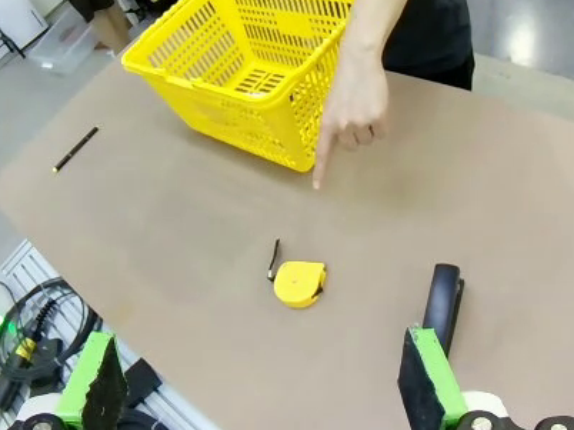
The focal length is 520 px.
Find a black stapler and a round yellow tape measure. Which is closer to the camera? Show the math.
Black stapler: at (443, 309), depth ≈ 51.2 cm
Round yellow tape measure: at (297, 282), depth ≈ 63.4 cm
Comparison: 51.2 < 63.4
Closer: black stapler
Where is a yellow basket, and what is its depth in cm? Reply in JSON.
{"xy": [247, 60], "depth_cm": 97.5}
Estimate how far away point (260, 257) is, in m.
0.707
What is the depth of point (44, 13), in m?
4.295
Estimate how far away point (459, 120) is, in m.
0.720
